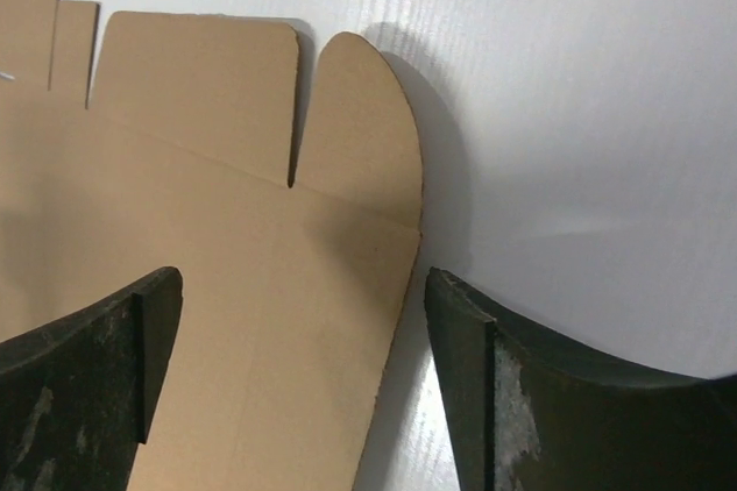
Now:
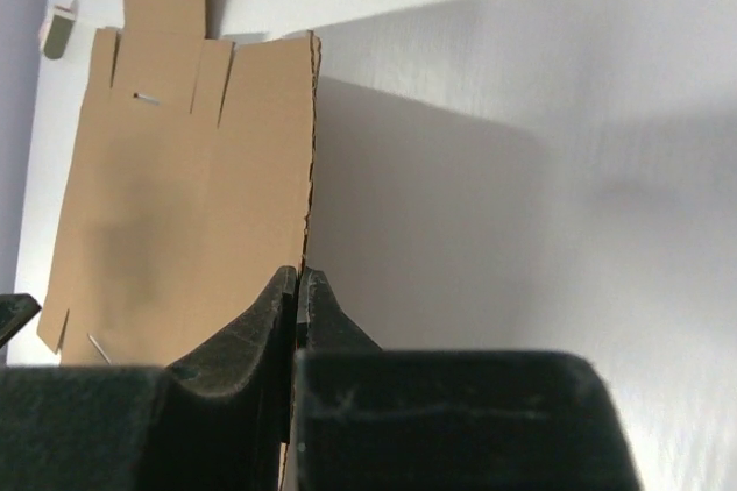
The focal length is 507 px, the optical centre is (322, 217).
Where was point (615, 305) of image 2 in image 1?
out of view
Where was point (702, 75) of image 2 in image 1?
out of view
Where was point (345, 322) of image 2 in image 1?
on the gripper
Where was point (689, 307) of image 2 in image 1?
out of view
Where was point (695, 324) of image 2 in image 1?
out of view
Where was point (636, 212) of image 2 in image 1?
out of view
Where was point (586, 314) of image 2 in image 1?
out of view
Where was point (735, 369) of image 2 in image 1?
out of view
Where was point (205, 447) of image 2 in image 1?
on the gripper
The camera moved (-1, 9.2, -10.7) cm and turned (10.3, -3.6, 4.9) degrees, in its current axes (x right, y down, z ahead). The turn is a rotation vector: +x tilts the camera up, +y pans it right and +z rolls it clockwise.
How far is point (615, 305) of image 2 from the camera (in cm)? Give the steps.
In image 1: out of view, so can't triangulate
Depth ~ 18.9 cm
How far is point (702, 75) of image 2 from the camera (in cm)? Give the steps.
In image 1: out of view, so can't triangulate
Depth ~ 17.4 cm
